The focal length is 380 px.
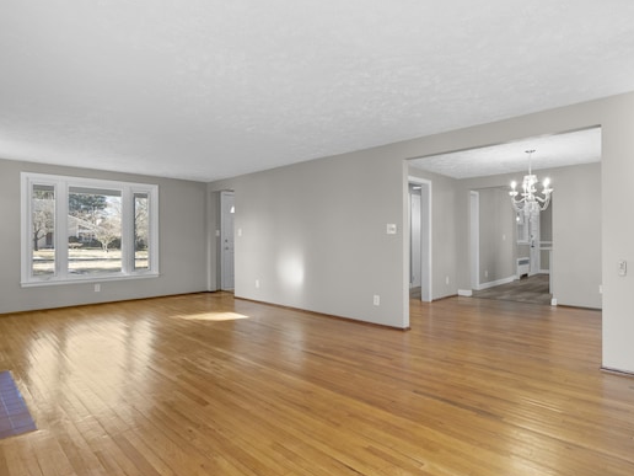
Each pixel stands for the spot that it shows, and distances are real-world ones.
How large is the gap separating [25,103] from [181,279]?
4.97 metres

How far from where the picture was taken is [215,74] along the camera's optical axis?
2753mm

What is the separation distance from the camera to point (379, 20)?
7.08 ft

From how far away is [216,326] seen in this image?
5.02 metres

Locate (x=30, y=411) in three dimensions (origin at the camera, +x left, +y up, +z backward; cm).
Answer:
(198, -120, -248)

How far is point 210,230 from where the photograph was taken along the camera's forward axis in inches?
322

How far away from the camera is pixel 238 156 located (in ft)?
18.4

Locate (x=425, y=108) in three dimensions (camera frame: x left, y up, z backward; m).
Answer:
(-1.02, 1.22, -3.66)

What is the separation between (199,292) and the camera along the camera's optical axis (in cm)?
810

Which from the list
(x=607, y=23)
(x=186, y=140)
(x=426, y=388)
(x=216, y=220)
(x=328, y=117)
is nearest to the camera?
(x=607, y=23)

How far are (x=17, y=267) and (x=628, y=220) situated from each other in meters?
7.71

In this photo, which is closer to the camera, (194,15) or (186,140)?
(194,15)

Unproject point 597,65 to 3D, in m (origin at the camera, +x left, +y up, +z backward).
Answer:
(-1.99, 1.23, -2.83)

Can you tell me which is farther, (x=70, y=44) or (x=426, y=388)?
(x=426, y=388)

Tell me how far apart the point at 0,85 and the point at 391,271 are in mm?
4403

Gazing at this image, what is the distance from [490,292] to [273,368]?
6.34 m

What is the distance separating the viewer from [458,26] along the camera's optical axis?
224cm

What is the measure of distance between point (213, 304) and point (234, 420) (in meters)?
4.54

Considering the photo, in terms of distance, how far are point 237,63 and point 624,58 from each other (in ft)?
8.74

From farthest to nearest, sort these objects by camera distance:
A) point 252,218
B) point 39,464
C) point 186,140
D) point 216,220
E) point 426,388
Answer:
point 216,220 → point 252,218 → point 186,140 → point 426,388 → point 39,464

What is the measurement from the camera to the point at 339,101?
343 centimetres

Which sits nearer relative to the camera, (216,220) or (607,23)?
(607,23)

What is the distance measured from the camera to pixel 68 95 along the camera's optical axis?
10.2 feet
